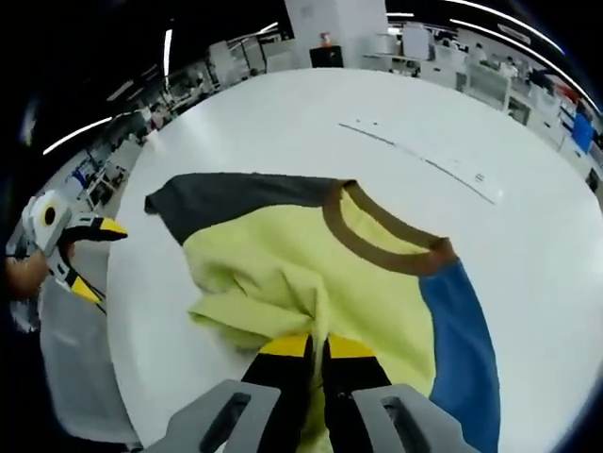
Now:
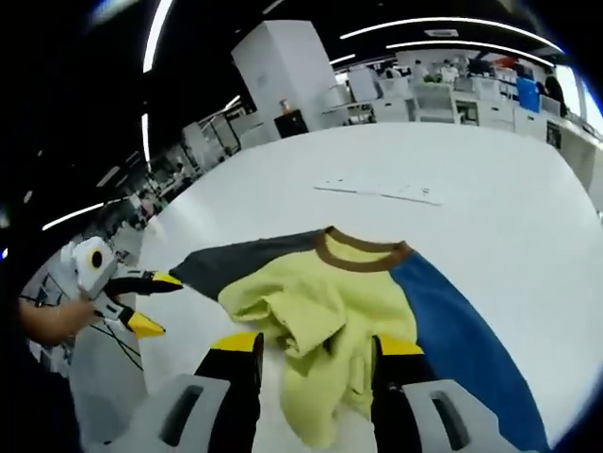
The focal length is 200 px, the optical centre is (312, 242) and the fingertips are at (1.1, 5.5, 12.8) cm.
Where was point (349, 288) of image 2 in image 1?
[354, 285]
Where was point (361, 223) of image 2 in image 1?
[393, 188]
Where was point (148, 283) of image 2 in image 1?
[96, 231]
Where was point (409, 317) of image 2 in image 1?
[430, 366]
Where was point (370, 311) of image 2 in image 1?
[376, 335]
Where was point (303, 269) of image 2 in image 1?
[298, 234]
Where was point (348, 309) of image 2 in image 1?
[345, 318]
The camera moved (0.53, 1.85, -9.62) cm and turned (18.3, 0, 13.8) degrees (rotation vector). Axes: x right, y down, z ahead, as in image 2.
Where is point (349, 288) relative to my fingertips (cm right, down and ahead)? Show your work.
Same point in image 1: (354, 285)
Lens distortion: small
Without the rotation = (354, 285) rotated by (-18.3, 0, -13.8) degrees = (378, 345)
Shift in y = 345 − 288 = 57 px
Pixels from centre = 345 − 242 = 103 px
Depth = (focal length × move down − pixels from centre × move ahead) ÷ shift = (200 × 1.85 − 103 × (-9.62)) ÷ 57 = (370 − (-990.86)) ÷ 57 = 1360.86 ÷ 57 = 23.9 cm
Right of the camera = (x − centre x) × depth ÷ focal length = (349 − 312) × 23.9 ÷ 200 = 4.4 cm
Down from the camera = (y − centre y) × depth ÷ focal length = (288 − 242) × 23.9 ÷ 200 = 5.5 cm
Offset = (right, down, depth) − fingertips = (4.4, 5.5, 23.9) − (1.1, 5.5, 12.8) = (3.3, 0.0, 11.1) cm
Between the fingers? no
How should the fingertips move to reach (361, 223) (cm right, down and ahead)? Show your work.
Same point in image 1: (393, 188)
Lens distortion: too large to triangulate
Estimated depth ≈ 32.3 cm
Right of the camera ≈ 8.0 cm
Down from the camera ≈ -3.3 cm
Offset = (right, down, depth) − fingertips = (8.0, -3.3, 32.3) − (1.1, 5.5, 12.8) = (6.9, -8.8, 19.5) cm
Between the fingers? no
